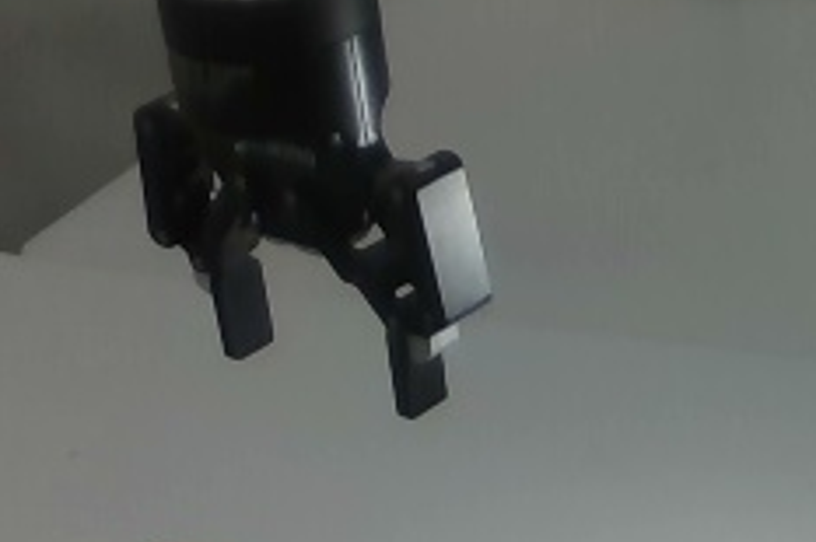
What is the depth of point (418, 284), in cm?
74.9
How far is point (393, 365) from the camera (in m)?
0.780
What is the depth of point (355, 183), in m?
0.746
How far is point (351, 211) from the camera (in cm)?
75.5
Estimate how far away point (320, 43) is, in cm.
71.8
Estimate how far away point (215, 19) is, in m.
0.709
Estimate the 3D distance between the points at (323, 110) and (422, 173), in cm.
4.0
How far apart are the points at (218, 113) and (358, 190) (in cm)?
5.4
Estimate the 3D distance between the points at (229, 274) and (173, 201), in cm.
3.5
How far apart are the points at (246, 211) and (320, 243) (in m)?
0.043
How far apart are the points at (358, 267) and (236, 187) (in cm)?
5.7
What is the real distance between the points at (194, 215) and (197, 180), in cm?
1.6
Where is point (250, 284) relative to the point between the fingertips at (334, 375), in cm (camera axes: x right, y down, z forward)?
-3.5, -3.6, 1.0
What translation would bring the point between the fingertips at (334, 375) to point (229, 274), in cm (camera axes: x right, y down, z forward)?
-4.1, -3.9, 0.0
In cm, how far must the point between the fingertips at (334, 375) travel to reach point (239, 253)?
6.0
